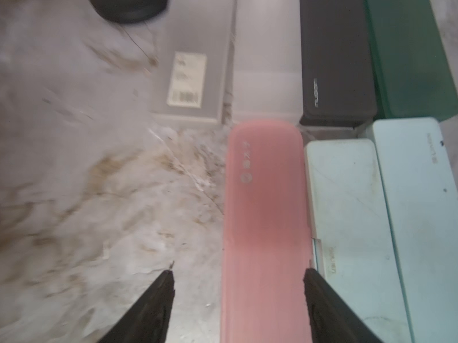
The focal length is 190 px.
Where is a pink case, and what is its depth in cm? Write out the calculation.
Position in the image: (267, 254)
Opposite edges: (223, 231), (310, 232)
Size in pixels = √((310 − 223)² + (232 − 231)²) = 87 px
Actual size ≈ 7.7 cm
Distance = focal length × actual size ÷ size in pixels = 190 × 7.7 ÷ 87 = 16.8 cm
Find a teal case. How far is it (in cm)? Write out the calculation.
Position in the image: (351, 230)
Opposite edges: (314, 251), (390, 236)
Size in pixels = √((390 − 314)² + (251 − 236)²) = 77 px
Actual size ≈ 6.4 cm
Distance = focal length × actual size ÷ size in pixels = 190 × 6.4 ÷ 77 = 15.8 cm
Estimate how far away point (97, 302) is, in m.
0.174
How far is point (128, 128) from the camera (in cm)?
20.8
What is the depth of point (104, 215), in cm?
19.0
